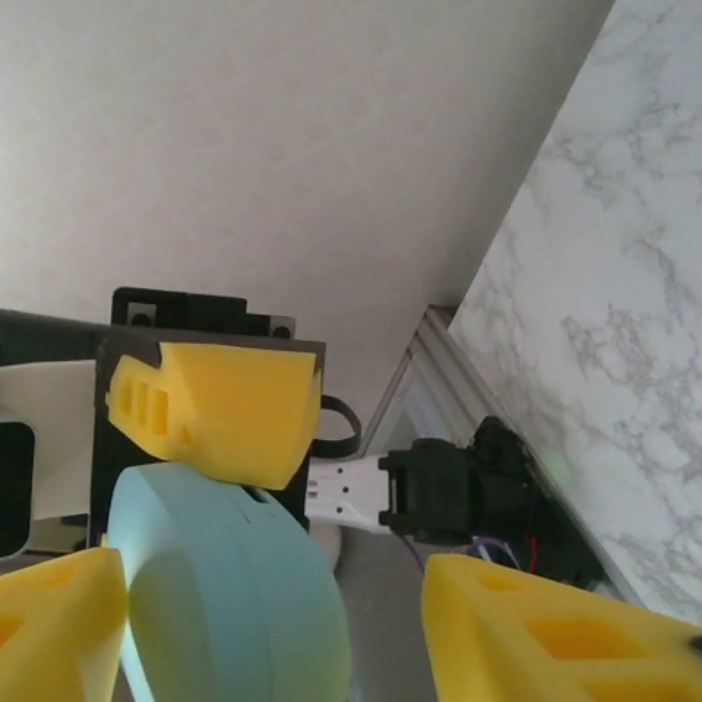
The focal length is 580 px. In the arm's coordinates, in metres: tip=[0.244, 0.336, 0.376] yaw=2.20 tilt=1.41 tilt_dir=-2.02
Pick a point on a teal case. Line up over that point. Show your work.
Teal case: pixel (237, 617)
Going straight down, the gripper lands at: (274, 574)
Error right in the image ≈ 0.006 m (measured parallel to the ground, though from here the point appears left of the landing spot)
Error up in the image ≈ -0.008 m
Image right, in the arm's axes = (cos(yaw), sin(yaw)) = (cos(2.20), sin(2.20)) = (-0.589, 0.808)
Image up, in the arm's axes = (-sin(yaw), cos(yaw)) = (-0.808, -0.589)
Move = error right × image right + error up × image up = 0.006 × (-0.589, 0.808) + (-0.008) × (-0.808, -0.589) = (0.003, 0.010) m
New position = tip + move = (0.244, 0.336) + (0.003, 0.010) = (0.247, 0.346) m
Distance to move = √(0.003² + 0.010²) = 0.010 m
Already lined up (within 0.02 m)? 0.010 < 0.02, so yes
